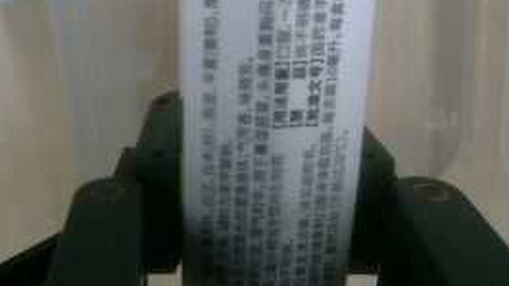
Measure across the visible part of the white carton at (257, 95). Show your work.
True span ≈ 3.0 cm
Opposite edges: (182, 94), (366, 97)
Apparent span = √((366 - 182)² + (97 - 94)²) = 184 px
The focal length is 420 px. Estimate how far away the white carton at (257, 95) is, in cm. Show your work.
Depth = focal length · true span / apparent span = 420 · 3.0 / 184 = 6.8 cm
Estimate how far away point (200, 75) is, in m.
0.07
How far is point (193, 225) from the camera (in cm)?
7.3
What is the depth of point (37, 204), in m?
0.23
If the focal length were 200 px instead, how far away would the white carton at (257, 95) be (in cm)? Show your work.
Depth = focal length · true span / apparent span = 200 · 3.0 / 184 = 3.3 cm
